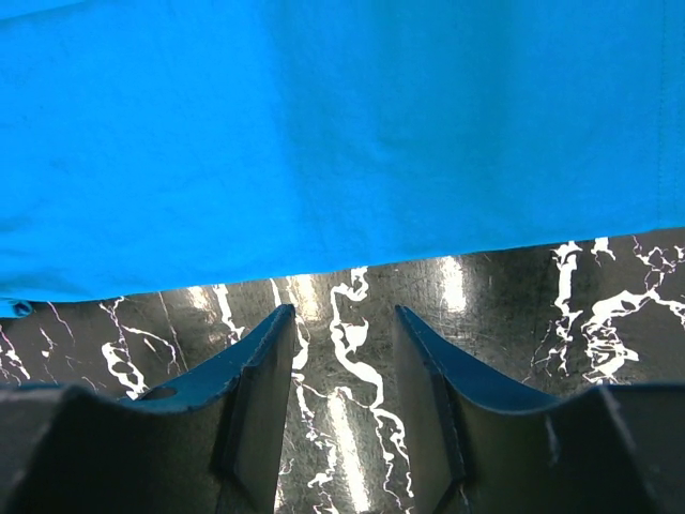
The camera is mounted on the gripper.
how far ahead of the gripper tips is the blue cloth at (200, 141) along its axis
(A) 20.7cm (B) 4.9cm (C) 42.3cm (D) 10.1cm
D
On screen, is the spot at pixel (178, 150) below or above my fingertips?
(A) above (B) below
A
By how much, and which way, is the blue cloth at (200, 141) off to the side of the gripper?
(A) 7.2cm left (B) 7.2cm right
A
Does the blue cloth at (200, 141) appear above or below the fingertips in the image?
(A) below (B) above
B
